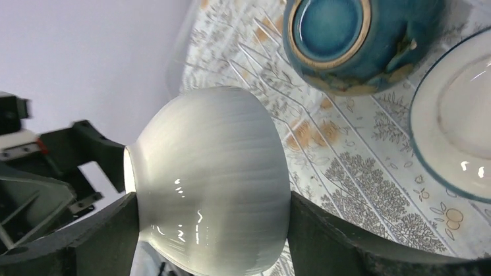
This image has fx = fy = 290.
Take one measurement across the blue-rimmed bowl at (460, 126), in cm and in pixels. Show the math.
Real size ≈ 8.3 cm
Edge pixels: (450, 49), (450, 189)
Size in the image = 189 − 49 = 140 px
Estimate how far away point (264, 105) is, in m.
0.42
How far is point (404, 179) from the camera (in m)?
0.26
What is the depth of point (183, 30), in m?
0.66
